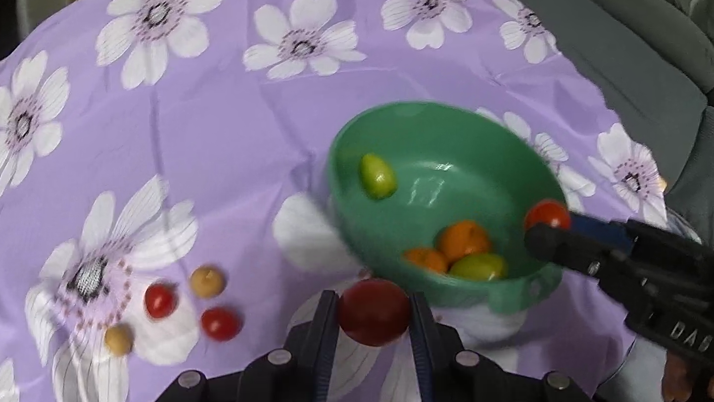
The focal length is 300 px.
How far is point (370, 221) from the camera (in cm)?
27.8
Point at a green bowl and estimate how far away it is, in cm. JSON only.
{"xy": [457, 165], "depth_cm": 32.5}
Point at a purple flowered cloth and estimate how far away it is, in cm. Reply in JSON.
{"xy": [158, 131], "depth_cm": 32.0}
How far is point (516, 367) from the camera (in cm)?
18.2
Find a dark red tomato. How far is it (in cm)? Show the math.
Position in the image: (375, 308)
Opposite edges: (367, 345), (380, 279)
Size in the image = sqrt((380 - 367)^2 + (345 - 279)^2) = 67 px
Actual size ≈ 2.6 cm
Distance = focal length * actual size / size in the image = 300 * 2.6 / 67 = 11.6 cm
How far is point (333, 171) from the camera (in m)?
0.209
